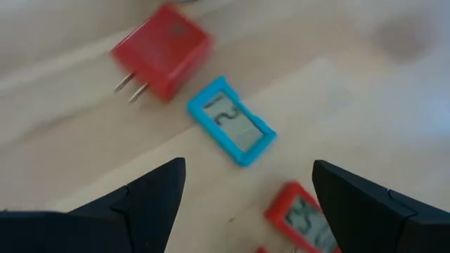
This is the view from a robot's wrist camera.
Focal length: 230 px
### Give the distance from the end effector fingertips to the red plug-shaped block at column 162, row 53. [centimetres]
9.8 centimetres

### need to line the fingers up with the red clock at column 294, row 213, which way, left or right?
Right

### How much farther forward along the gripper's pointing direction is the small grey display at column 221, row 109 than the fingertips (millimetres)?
67 millimetres

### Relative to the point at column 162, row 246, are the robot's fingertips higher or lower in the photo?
Higher

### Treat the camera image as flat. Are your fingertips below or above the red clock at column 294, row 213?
Above

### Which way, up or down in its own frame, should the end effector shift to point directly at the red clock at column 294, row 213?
Down

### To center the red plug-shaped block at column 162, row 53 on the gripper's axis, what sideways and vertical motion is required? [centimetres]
Left: 5.4 centimetres and up: 5.1 centimetres

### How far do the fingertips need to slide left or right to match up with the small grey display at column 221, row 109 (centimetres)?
Left: 1.5 centimetres

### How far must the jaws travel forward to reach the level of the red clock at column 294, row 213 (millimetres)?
37 millimetres

